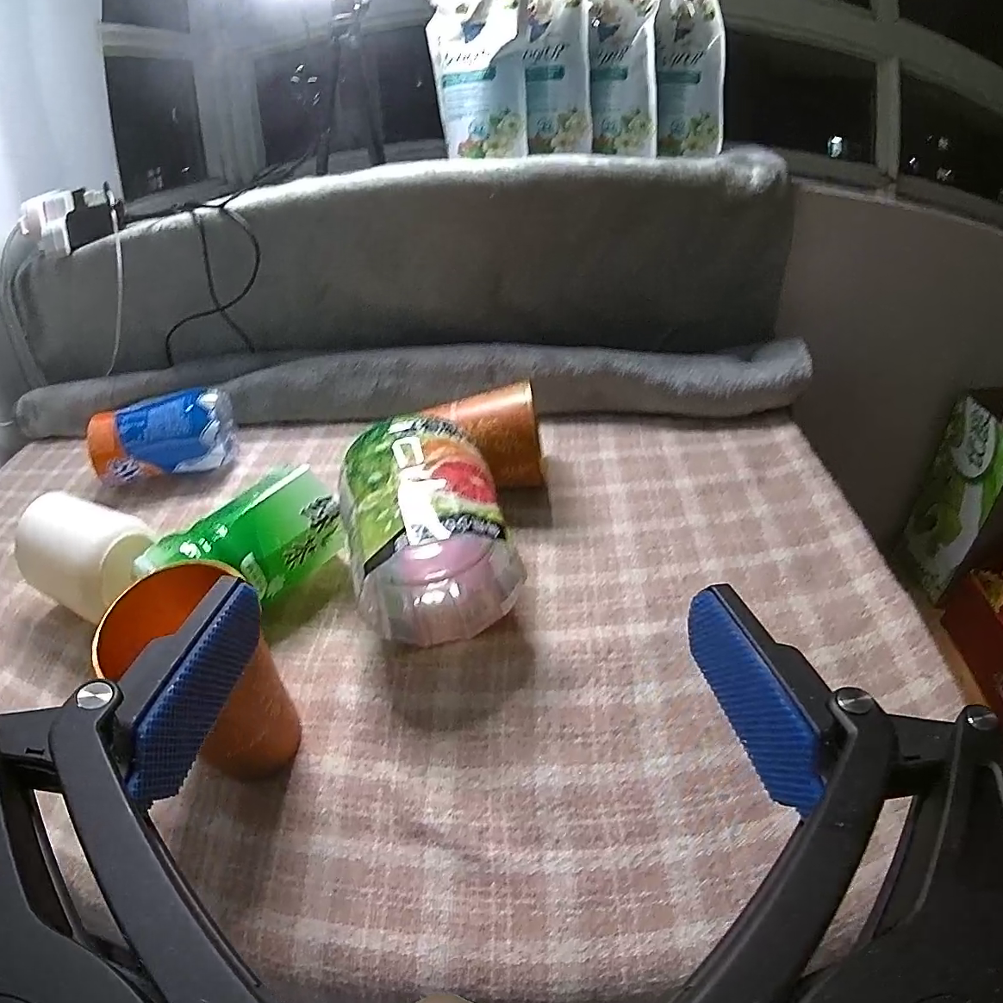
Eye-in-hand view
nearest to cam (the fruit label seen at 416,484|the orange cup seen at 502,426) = the fruit label
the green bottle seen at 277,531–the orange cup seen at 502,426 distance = 14.5 centimetres
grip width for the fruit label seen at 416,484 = 7.6 centimetres
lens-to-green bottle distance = 26.8 centimetres
